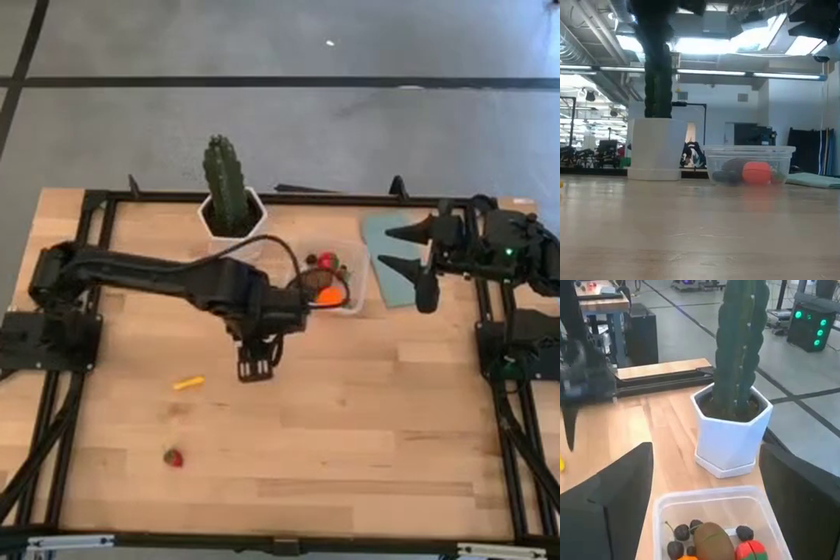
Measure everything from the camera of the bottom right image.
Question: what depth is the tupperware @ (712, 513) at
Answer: 40.3 centimeters

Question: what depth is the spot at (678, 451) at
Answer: 53.5 centimeters

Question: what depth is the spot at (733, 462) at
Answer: 45.9 centimeters

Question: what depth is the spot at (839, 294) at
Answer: 328.3 centimeters

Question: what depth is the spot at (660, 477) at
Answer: 47.3 centimeters

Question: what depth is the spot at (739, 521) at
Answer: 40.3 centimeters

